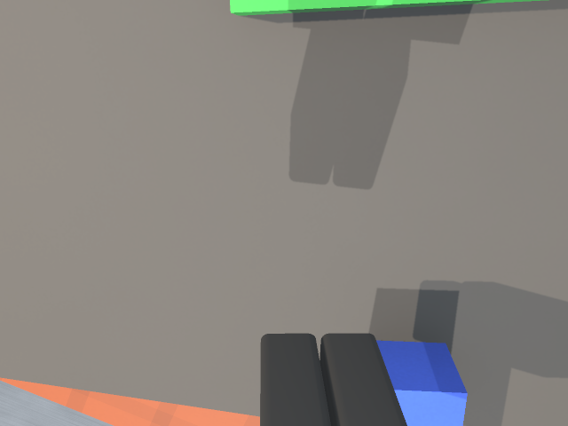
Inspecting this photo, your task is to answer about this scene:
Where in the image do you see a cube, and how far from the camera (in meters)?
(425, 382), 0.116 meters

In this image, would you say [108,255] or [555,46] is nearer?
[555,46]

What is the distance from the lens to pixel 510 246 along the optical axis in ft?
0.40

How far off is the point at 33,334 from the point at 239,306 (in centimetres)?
5.7

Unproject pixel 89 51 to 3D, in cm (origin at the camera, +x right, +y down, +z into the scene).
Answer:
(-4.3, -3.6, 11.4)

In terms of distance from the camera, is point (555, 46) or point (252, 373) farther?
point (252, 373)

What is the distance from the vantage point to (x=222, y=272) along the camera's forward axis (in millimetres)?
129

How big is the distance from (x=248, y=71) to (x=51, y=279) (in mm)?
73

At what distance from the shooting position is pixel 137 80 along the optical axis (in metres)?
0.12

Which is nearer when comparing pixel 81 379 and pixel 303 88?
pixel 303 88

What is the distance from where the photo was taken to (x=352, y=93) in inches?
4.47

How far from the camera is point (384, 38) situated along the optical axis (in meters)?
0.11

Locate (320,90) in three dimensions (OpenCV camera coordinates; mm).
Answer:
(8, -27, 114)

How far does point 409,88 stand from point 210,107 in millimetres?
44

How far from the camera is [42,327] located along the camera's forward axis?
0.14 metres

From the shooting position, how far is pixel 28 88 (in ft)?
0.39

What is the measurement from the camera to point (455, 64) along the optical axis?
11.0cm
